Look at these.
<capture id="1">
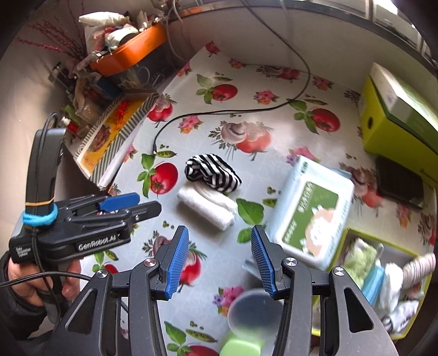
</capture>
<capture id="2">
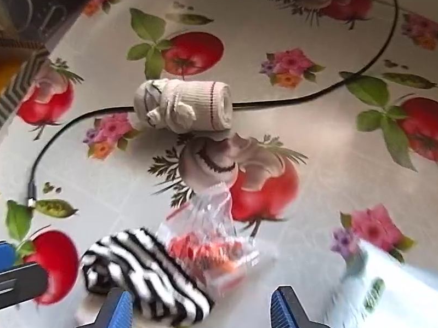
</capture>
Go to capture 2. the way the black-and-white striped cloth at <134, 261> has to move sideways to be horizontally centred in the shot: right.
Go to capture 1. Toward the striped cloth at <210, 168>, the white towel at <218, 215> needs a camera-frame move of 11 millimetres left, 68 millimetres up and 10 millimetres forward.
